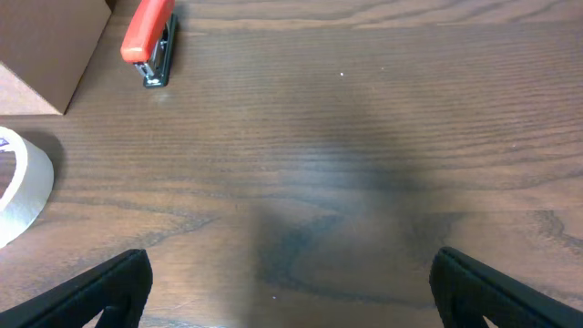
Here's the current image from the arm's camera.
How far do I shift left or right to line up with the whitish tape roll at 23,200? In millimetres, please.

Roughly 171 mm left for the whitish tape roll at 23,200.

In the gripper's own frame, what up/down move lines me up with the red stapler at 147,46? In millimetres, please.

The up/down move of the end effector in its own frame that lines it up with the red stapler at 147,46 is 59 mm up.

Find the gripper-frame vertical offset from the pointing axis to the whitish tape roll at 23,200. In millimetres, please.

The up/down offset of the whitish tape roll at 23,200 from the tool axis, in the gripper frame, is 30 mm down.

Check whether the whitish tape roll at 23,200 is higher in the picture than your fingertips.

Yes.

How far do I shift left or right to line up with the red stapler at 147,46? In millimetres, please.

Roughly 109 mm left for the red stapler at 147,46.

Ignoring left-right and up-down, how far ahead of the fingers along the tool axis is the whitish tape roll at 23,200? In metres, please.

The whitish tape roll at 23,200: 0.088 m.

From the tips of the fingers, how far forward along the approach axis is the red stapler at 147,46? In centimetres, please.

16.8 cm ahead.

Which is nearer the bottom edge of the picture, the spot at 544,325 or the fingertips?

The spot at 544,325 is nearer the bottom of the picture than the fingertips.

